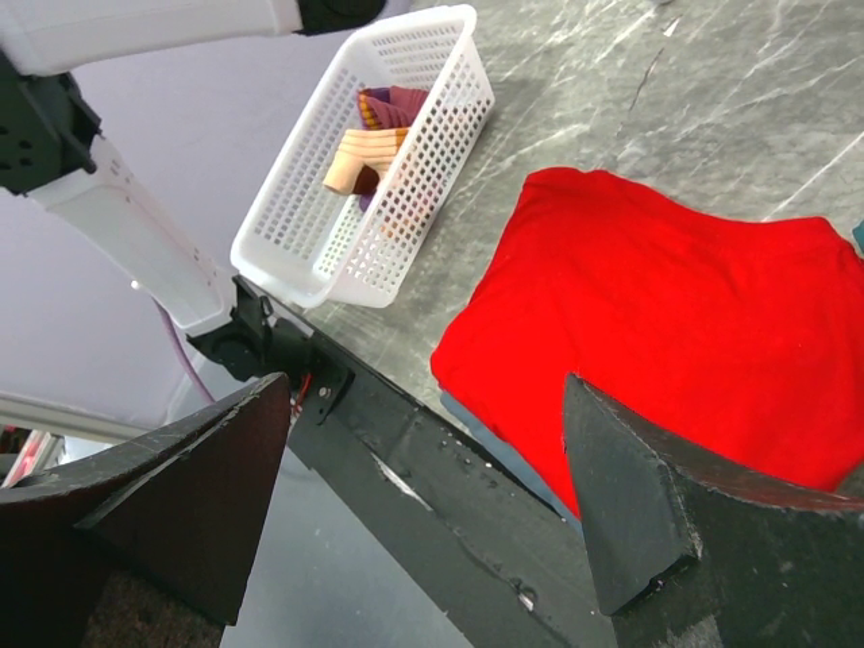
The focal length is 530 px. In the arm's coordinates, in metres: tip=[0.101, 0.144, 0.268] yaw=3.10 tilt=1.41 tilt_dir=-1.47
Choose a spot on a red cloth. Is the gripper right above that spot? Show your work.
Red cloth: at (721, 327)
Going straight down, the gripper lands at: (710, 501)
Offset right in the image ~ 0.037 m
Offset up in the image ~ 0.094 m
Image right, in the arm's axes = (cos(yaw), sin(yaw)) = (cos(3.10), sin(3.10)) = (-0.999, 0.042)
Image up, in the arm's axes = (-sin(yaw), cos(yaw)) = (-0.042, -0.999)
Move = offset right * image right + offset up * image up = 0.037 * (-0.999, 0.042) + 0.094 * (-0.042, -0.999) = (-0.041, -0.092) m
Goal = tip + move = (0.101, 0.144) + (-0.041, -0.092) = (0.060, 0.052) m
Length of the move = sqrt((-0.041)**2 + (-0.092)**2) = 0.101 m
Lined up (within 0.02 m)? 0.101 >= 0.02, so no
